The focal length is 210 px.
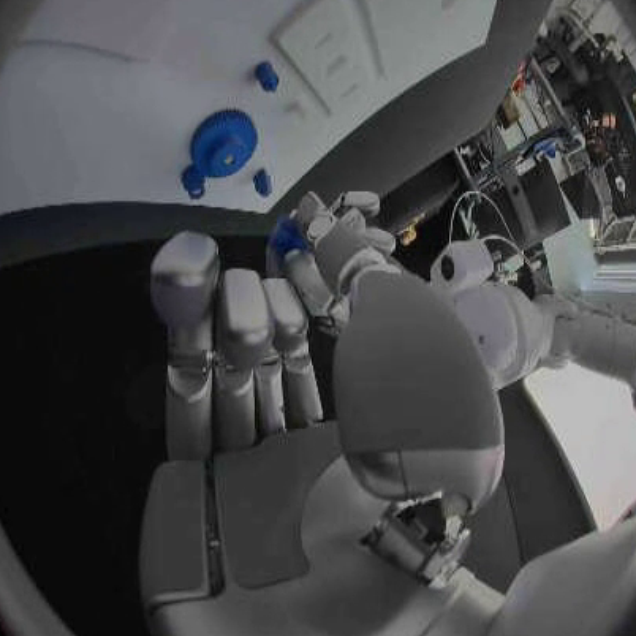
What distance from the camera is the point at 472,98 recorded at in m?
0.248

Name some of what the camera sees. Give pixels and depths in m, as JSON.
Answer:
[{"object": "blue gear", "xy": [225, 144], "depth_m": 0.139}]

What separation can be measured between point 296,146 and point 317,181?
11.6 centimetres

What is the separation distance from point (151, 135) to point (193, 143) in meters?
0.035

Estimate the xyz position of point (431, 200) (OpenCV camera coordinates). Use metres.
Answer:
(0.697, -0.574, 1.122)

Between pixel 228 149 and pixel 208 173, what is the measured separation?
3.1cm

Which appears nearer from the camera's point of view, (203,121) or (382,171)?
(203,121)

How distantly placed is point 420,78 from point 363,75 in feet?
0.303

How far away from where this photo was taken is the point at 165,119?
0.101 m

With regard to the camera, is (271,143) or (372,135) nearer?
(271,143)

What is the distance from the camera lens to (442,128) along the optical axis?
0.327m

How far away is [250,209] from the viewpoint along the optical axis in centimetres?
28.9

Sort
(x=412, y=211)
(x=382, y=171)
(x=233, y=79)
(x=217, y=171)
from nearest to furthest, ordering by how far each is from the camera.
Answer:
(x=233, y=79)
(x=217, y=171)
(x=382, y=171)
(x=412, y=211)

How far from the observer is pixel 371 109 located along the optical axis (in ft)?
0.678

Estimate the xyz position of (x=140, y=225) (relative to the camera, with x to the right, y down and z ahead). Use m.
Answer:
(-0.197, -0.078, 0.178)

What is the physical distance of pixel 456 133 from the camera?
1.209ft

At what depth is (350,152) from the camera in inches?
11.48

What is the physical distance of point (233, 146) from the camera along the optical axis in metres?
0.143
